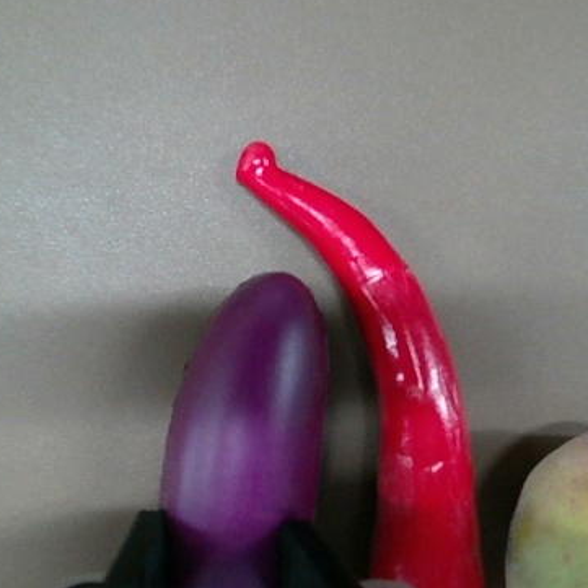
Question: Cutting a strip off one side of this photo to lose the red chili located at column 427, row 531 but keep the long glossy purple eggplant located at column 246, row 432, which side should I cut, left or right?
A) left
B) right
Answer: B

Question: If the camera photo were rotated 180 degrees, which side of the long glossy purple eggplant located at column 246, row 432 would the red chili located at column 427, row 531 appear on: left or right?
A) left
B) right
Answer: A

